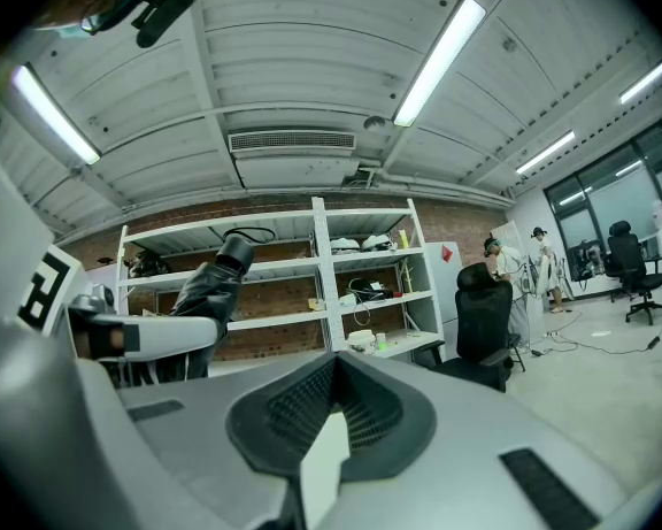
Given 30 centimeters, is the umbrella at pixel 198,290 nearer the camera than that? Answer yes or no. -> Yes.
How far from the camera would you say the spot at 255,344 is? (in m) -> Looks like 1.673 meters.
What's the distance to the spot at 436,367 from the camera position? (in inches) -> It's 40.9 inches away.
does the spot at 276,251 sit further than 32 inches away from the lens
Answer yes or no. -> Yes.
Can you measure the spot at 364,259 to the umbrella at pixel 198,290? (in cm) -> Around 141.1 centimeters, point to point.
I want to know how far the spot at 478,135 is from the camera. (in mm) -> It's about 1561 millimeters away.
